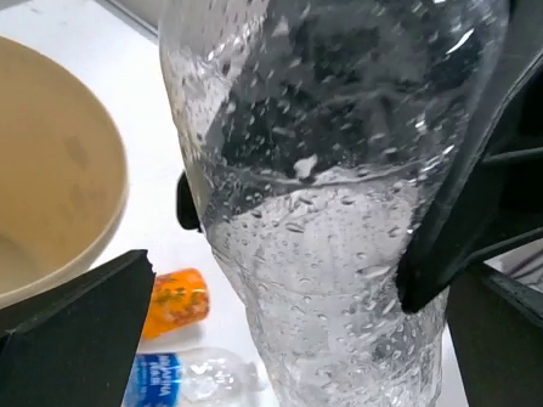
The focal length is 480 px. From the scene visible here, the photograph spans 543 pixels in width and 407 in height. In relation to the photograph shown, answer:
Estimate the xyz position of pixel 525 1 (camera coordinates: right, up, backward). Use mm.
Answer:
(55, 44, -99)

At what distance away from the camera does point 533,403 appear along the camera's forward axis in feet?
0.268

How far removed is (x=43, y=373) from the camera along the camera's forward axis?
9.6cm

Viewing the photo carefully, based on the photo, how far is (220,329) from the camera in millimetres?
591

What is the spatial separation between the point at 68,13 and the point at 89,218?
1.726 feet

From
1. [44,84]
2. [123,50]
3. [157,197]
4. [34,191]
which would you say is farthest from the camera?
[123,50]

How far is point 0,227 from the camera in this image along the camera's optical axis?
528mm

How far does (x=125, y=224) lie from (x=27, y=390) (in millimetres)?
546

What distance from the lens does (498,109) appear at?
3.52 inches

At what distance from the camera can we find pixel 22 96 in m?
0.409

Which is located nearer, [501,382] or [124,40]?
[501,382]

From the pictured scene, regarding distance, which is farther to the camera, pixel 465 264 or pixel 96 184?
pixel 96 184

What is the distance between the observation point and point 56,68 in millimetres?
388

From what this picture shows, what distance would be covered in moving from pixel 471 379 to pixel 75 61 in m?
0.764

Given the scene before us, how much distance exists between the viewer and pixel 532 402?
0.270 feet

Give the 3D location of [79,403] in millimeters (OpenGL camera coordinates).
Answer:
(-43, -45, -110)

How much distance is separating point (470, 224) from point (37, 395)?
9.5 cm

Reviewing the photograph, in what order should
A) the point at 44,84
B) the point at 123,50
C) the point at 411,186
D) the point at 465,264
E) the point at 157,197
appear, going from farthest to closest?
the point at 123,50 → the point at 157,197 → the point at 44,84 → the point at 465,264 → the point at 411,186

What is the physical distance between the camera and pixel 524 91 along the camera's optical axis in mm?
95

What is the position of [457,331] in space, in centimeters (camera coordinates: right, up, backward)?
(5.1, -3.5, -12.7)

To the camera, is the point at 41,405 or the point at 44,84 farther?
the point at 44,84

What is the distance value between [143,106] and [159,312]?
0.363m
